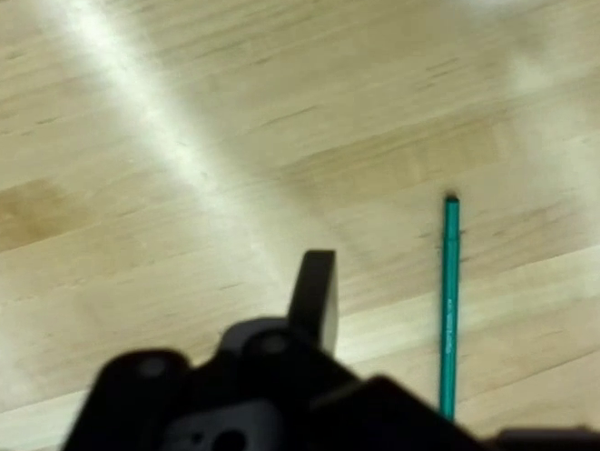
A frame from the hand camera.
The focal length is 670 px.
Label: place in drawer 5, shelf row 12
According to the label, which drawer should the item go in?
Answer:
Drawer 5
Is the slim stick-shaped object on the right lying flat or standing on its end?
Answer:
It is lying flat on the surface.
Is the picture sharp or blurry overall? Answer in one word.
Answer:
Blurry
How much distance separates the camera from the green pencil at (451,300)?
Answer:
29.4 centimetres
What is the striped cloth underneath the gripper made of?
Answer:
There is no striped cloth; the surface under the gripper looks like pale wood.
